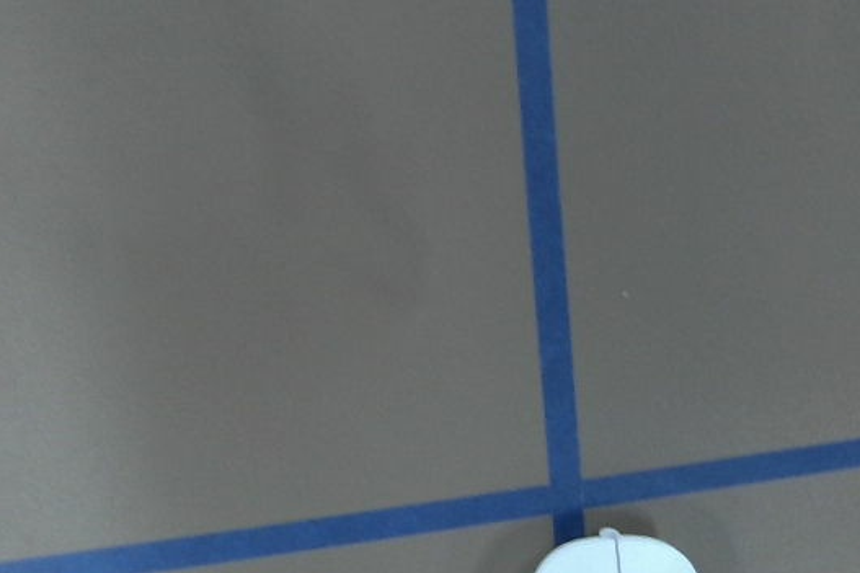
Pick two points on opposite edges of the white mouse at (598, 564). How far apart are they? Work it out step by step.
True span ≈ 4.8 cm
Edges: (539, 564), (691, 564)
Span in pixels = 691 − 539 = 152 px
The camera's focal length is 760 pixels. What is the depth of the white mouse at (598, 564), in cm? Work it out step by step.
Depth = focal length × true span ÷ span in pixels = 760 × 4.8 ÷ 152 = 24.0 cm
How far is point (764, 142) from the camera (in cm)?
22.9
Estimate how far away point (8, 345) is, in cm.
21.3
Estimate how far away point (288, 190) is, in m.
0.216
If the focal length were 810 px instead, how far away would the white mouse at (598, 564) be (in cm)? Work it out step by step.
Depth = focal length × true span ÷ span in pixels = 810 × 4.8 ÷ 152 = 25.6 cm
